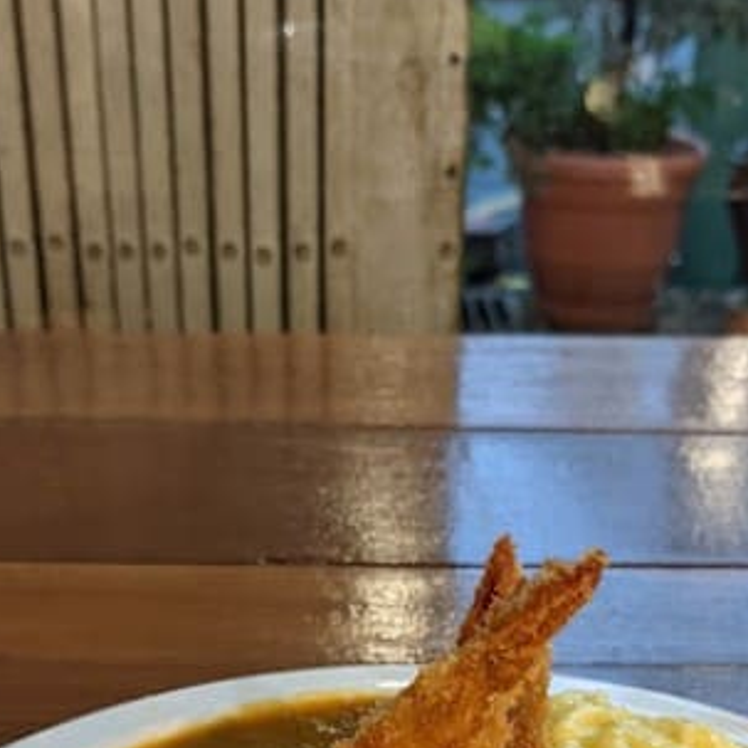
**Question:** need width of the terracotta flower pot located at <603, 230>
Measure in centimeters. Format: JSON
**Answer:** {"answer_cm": 29}

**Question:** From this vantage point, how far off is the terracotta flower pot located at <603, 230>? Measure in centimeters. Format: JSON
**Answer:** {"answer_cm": 380}

